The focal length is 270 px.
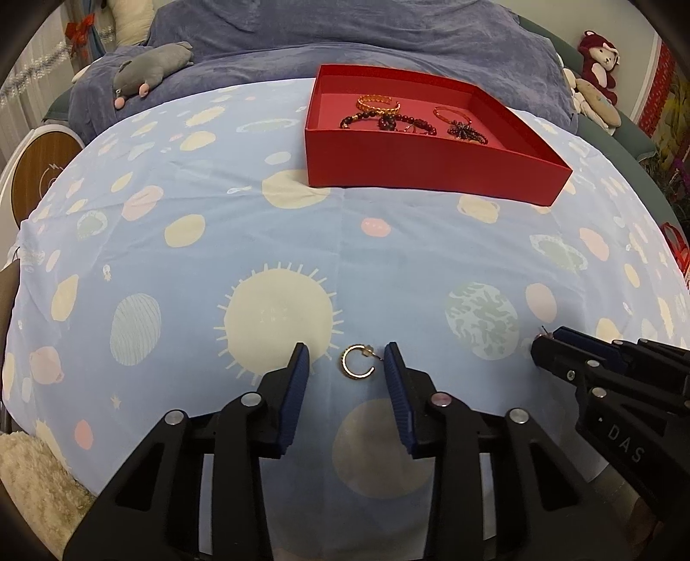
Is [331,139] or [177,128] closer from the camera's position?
[331,139]

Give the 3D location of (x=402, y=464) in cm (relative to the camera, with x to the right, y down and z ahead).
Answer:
(2.6, 8.4, 9.8)

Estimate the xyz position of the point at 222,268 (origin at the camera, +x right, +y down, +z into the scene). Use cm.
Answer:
(-7.5, -0.7, 15.1)

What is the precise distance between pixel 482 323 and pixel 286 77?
888 millimetres

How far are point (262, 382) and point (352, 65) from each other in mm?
388

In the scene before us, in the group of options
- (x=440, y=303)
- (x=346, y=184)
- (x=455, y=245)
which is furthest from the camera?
(x=346, y=184)

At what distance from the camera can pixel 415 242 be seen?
16.7 centimetres

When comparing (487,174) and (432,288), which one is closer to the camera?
(432,288)

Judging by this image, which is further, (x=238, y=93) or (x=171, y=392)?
(x=238, y=93)

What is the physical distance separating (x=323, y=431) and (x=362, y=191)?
6.35 inches

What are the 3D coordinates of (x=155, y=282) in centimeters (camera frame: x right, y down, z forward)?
(-12.6, 0.1, 14.3)

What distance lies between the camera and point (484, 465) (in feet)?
0.309

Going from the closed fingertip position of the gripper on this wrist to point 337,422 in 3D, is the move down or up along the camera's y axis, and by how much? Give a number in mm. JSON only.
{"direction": "down", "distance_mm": 30}

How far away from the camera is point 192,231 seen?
0.166 metres

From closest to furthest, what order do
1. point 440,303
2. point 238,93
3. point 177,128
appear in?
1. point 440,303
2. point 177,128
3. point 238,93

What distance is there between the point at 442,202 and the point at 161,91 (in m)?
1.066

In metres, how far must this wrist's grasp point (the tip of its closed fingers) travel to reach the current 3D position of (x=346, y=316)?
0.018

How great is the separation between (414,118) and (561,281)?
0.826 ft

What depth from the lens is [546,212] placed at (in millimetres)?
200

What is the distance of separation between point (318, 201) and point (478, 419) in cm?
16.5

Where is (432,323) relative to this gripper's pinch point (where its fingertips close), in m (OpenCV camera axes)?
(0.047, -0.012, 0.006)

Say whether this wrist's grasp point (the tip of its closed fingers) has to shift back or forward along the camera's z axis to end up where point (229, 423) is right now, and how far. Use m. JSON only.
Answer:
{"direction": "back", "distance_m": 0.066}

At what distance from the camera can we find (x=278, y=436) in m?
0.066

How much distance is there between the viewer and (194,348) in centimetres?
12.3

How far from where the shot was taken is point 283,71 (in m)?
0.645

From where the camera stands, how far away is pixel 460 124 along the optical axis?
262 millimetres

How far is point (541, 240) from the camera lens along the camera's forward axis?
0.178 m
